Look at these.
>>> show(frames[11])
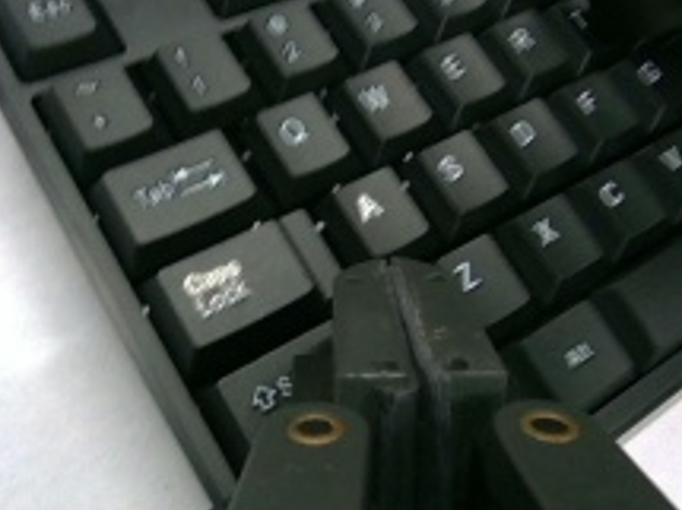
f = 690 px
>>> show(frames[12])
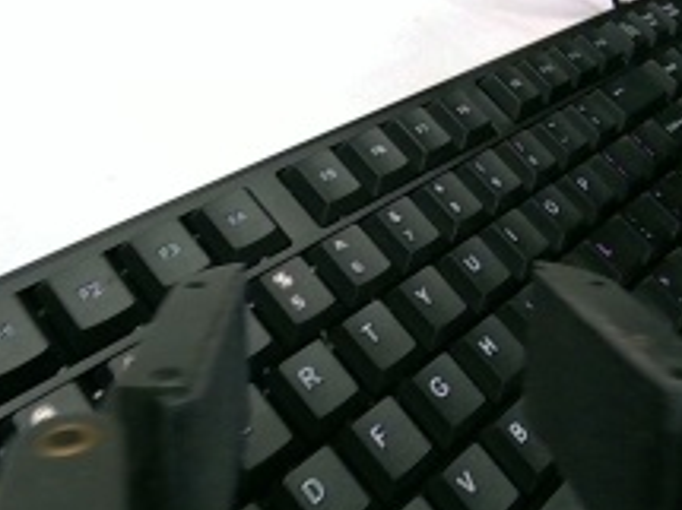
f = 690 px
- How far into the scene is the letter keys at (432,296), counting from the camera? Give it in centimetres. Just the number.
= 17
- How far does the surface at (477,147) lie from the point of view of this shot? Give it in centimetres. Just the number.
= 21
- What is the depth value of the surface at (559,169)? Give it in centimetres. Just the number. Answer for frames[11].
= 13
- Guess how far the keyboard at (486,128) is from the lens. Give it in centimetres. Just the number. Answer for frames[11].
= 14
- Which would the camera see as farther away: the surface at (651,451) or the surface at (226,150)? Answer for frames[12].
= surface at (226,150)
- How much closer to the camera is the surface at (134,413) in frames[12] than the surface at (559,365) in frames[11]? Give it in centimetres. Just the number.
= 5
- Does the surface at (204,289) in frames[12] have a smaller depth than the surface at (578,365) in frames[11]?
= yes
